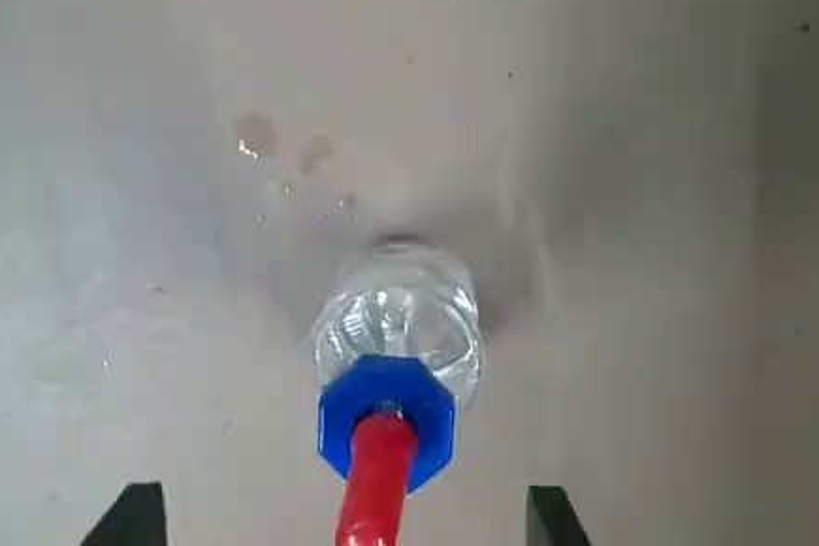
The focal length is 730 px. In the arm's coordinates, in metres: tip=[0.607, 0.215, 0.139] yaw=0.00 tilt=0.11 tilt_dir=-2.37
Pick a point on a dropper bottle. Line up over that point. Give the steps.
Dropper bottle: pixel (392, 377)
Spot straight below the gripper: (350, 503)
Gap right in the picture ≈ 0.007 m
Gap up in the picture ≈ 0.017 m
Picture right, in the arm's axes = (cos(yaw), sin(yaw)) = (cos(0.00), sin(0.00)) = (1.000, 0.000)
Picture up, in the arm's axes = (-sin(yaw), cos(yaw)) = (0.000, 1.000)
Move = gap right × picture right + gap up × picture up = 0.007 × (1.000, 0.000) + 0.017 × (0.000, 1.000) = (0.007, 0.017) m
New position = tip + move = (0.607, 0.215) + (0.007, 0.017) = (0.614, 0.232) m
Distance to move = √(0.007² + 0.017²) = 0.018 m
Lined up to begin with (within 0.02 m)? 0.018 < 0.02, so yes
